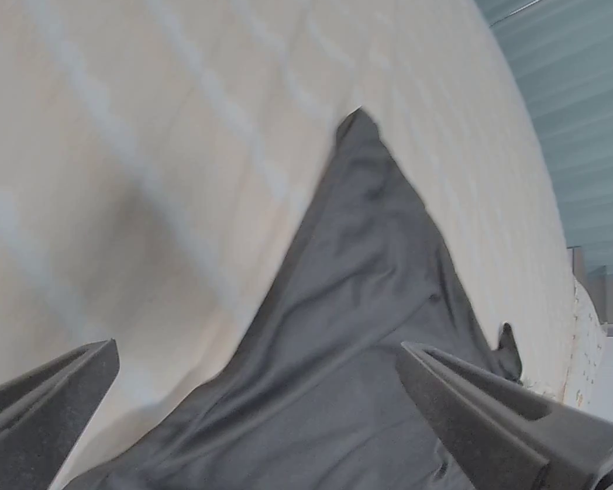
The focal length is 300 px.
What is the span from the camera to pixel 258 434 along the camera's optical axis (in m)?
0.179

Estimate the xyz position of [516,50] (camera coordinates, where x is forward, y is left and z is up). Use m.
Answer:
(1.078, -0.981, 0.814)

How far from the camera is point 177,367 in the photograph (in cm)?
16.0

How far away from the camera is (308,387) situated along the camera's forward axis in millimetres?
204

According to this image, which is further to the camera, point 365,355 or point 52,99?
point 365,355

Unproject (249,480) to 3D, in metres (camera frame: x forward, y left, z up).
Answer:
(0.172, 0.030, -0.154)

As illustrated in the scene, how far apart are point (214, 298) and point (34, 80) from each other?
166 mm

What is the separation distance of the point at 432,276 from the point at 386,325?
0.315ft

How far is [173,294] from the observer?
0.529 feet

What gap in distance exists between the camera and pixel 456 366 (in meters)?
0.082

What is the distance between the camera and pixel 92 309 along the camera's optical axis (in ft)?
0.434

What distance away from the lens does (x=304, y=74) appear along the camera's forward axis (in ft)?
0.778

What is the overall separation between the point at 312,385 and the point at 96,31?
0.271 metres

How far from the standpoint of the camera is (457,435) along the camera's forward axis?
71 mm

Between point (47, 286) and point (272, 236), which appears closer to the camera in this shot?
point (47, 286)

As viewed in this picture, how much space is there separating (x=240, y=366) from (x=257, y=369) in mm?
12

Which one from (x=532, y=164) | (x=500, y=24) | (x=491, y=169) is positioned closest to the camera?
(x=491, y=169)

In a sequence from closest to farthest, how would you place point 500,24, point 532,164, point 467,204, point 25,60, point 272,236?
point 25,60 < point 272,236 < point 467,204 < point 532,164 < point 500,24

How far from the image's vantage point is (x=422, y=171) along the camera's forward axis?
1.122 ft

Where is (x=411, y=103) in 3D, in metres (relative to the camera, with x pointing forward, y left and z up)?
(0.351, -0.136, 0.171)

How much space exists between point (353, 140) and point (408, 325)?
178 millimetres

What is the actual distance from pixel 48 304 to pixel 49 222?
1.65 inches

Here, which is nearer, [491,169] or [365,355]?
[365,355]
